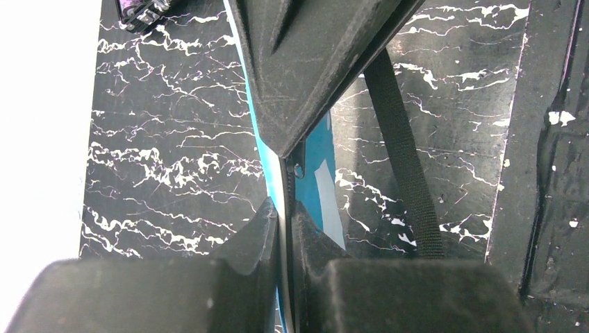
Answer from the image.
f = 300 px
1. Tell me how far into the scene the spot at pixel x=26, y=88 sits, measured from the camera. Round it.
53 cm
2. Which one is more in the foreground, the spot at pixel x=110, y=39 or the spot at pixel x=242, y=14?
the spot at pixel x=242, y=14
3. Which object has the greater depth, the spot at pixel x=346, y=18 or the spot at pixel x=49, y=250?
the spot at pixel x=49, y=250
